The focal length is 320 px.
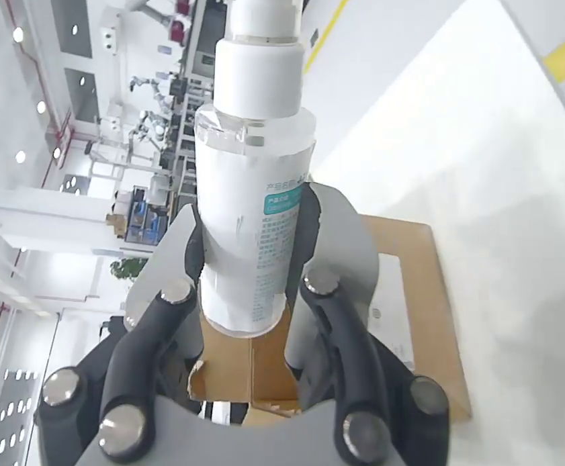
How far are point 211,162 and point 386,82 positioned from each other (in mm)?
1685

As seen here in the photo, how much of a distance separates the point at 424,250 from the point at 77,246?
6257 mm

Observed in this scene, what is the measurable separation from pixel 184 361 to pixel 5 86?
7.40 metres

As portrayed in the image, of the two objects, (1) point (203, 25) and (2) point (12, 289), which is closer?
(1) point (203, 25)

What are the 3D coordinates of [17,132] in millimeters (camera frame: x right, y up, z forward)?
(-5236, 1960, 5643)

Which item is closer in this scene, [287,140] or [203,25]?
[287,140]

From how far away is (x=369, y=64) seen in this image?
66.05 inches

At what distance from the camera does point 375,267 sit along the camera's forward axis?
0.307 feet

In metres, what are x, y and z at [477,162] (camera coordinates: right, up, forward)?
(0.233, 0.084, 0.393)

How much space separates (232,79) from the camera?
80 mm

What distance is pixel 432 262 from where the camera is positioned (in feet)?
1.40

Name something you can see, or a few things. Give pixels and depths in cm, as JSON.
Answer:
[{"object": "white spray bottle", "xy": [255, 152], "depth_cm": 8.6}]

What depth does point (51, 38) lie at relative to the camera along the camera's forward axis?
5.45 metres

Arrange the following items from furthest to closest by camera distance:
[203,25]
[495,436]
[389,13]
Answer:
[203,25], [389,13], [495,436]

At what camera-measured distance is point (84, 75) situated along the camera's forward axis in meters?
6.13

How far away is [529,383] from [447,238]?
0.18 metres

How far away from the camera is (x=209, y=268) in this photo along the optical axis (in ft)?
0.40

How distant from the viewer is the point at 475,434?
365 mm
